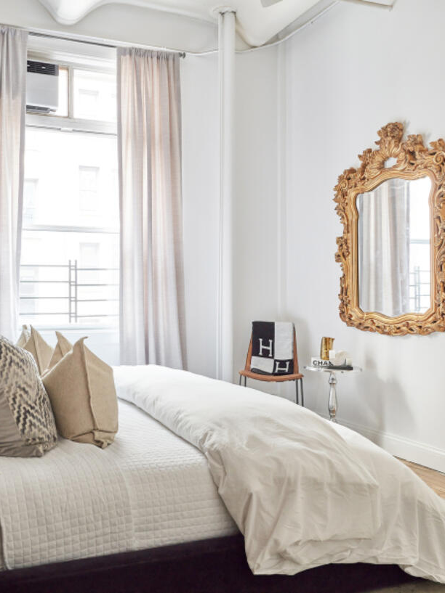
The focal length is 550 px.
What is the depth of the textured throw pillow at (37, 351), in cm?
243.6
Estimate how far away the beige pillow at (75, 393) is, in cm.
178.3
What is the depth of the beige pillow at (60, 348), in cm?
214.3
